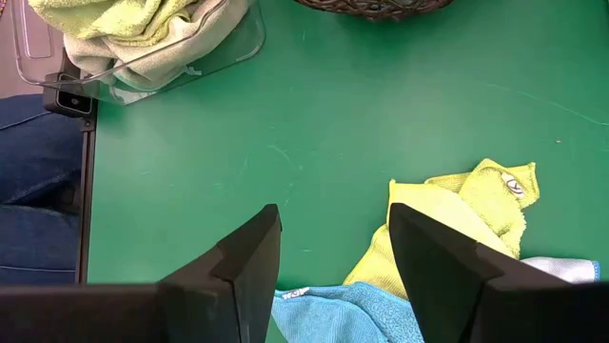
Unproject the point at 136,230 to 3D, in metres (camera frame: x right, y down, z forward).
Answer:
(-0.209, 0.075, 0.386)

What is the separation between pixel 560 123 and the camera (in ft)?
0.948

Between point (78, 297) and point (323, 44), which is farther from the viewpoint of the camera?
point (323, 44)

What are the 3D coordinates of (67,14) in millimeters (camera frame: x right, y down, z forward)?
(-246, -162, 320)

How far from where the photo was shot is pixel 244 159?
14.27 inches

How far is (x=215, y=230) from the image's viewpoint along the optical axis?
0.360 meters

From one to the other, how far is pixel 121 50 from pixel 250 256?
36.5cm

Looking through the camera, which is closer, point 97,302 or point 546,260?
point 97,302

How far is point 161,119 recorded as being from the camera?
1.306 feet

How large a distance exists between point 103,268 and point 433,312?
434mm

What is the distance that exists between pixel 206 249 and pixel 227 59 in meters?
0.232

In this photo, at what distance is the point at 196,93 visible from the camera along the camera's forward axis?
39.0cm

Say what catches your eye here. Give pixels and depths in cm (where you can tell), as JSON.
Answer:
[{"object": "lime towel", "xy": [457, 224]}, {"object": "tag", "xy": [515, 186], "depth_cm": 28.3}]

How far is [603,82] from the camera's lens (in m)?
0.286

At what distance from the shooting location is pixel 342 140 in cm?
33.7

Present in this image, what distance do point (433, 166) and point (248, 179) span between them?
20.1 cm

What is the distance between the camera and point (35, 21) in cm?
34.6

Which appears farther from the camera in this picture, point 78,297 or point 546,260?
point 546,260
